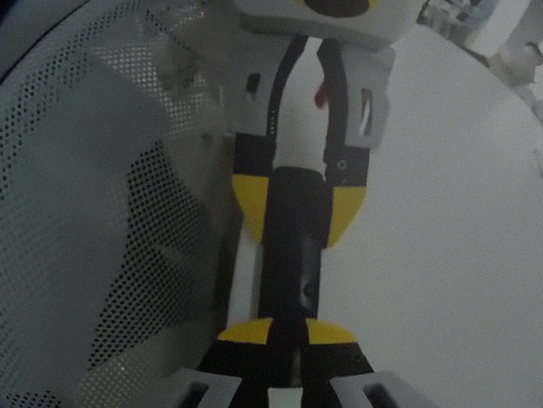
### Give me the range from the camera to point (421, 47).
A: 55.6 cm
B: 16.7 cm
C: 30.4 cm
C

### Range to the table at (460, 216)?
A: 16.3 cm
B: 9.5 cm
A

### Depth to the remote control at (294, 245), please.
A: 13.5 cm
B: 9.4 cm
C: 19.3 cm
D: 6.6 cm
A

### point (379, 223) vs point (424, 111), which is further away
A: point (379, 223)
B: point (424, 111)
B

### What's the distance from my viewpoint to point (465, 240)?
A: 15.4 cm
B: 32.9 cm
A

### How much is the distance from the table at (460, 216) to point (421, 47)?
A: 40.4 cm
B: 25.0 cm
A

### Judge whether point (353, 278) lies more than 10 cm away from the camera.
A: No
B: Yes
B

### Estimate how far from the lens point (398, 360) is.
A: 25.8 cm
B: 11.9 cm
B

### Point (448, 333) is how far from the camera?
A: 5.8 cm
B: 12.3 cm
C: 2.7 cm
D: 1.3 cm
B

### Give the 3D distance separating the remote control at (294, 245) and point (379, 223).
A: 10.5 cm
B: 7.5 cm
B

